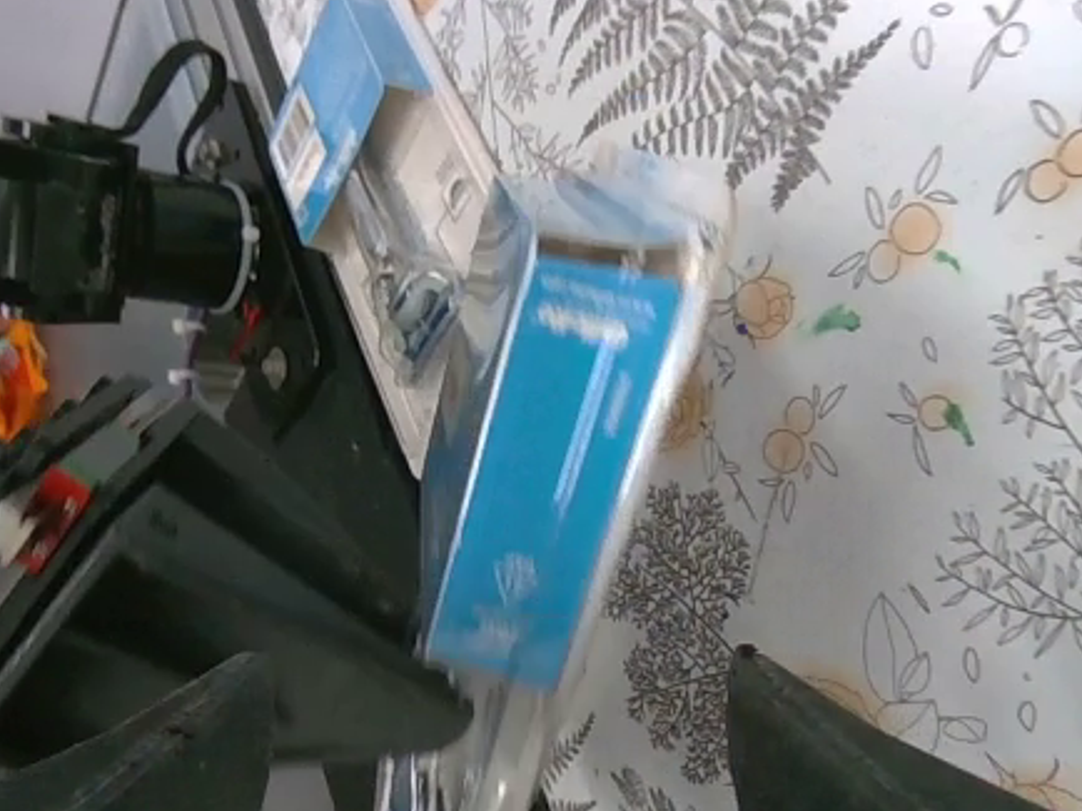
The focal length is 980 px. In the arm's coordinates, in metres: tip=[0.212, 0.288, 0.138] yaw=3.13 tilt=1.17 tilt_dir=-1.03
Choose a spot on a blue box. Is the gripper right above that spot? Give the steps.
Blue box: at (594, 270)
Where the gripper would land: (542, 672)
Error right in the image ≈ 0.025 m
Error up in the image ≈ 0.055 m
Image right, in the arm's axes = (cos(yaw), sin(yaw)) = (cos(3.13), sin(3.13)) = (-1.000, 0.012)
Image up, in the arm's axes = (-sin(yaw), cos(yaw)) = (-0.012, -1.000)
Move = error right × image right + error up × image up = 0.025 × (-1.000, 0.012) + 0.055 × (-0.012, -1.000) = (-0.026, -0.055) m
New position = tip + move = (0.212, 0.288) + (-0.026, -0.055) = (0.186, 0.233) m
Distance to move = √((-0.026)² + (-0.055)²) = 0.061 m
Lined up (within 0.02 m)? 0.061 ≥ 0.02, so no
